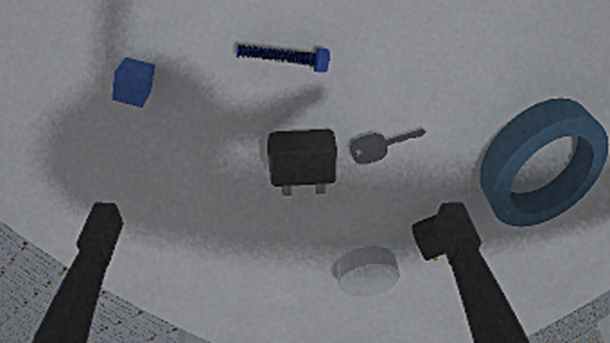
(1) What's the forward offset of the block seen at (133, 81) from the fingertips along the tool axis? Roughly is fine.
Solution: Approximately 98 millimeters
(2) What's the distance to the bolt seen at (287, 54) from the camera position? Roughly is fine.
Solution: Approximately 200 millimeters
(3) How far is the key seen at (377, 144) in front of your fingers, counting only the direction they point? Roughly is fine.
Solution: Approximately 114 millimeters
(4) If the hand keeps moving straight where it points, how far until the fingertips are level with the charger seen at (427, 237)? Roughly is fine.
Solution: Approximately 100 millimeters
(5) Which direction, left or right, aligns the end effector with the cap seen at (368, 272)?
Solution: Right
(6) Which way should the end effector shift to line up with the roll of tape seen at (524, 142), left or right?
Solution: Right
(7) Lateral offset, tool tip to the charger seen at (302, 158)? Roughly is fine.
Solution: Right: 12 millimeters
